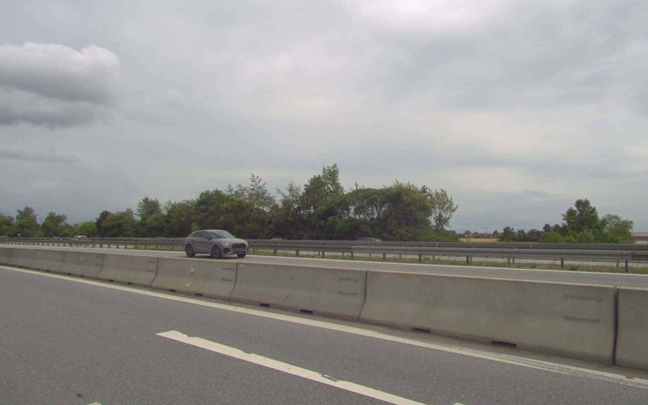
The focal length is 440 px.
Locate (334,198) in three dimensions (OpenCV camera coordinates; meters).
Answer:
(1.42, -0.46, 60.12)

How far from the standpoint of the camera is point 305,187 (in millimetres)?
66848

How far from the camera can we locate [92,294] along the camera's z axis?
10.8 metres

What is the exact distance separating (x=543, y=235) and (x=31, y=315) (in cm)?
7908

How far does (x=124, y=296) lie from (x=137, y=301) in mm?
872

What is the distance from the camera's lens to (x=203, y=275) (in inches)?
401

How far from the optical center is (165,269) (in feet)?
37.3

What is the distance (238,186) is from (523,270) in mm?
65790

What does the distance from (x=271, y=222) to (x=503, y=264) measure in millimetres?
53849

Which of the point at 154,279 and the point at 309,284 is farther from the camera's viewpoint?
the point at 154,279

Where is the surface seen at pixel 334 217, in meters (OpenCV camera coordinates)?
(1.35, 1.95, 56.87)

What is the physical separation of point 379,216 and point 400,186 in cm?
527

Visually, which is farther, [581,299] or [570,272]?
[570,272]

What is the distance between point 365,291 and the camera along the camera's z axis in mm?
7034

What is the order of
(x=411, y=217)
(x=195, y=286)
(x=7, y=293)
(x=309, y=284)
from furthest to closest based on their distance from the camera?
(x=411, y=217), (x=7, y=293), (x=195, y=286), (x=309, y=284)

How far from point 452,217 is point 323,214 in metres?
17.7

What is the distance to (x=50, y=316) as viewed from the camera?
7.80 metres

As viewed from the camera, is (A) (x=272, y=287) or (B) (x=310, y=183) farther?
(B) (x=310, y=183)

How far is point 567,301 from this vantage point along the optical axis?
506 centimetres

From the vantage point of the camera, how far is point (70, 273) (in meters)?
15.3

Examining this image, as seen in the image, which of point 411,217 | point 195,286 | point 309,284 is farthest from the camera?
point 411,217

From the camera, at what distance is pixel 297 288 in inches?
319

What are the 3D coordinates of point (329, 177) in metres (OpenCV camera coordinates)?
(0.79, -3.61, 65.02)
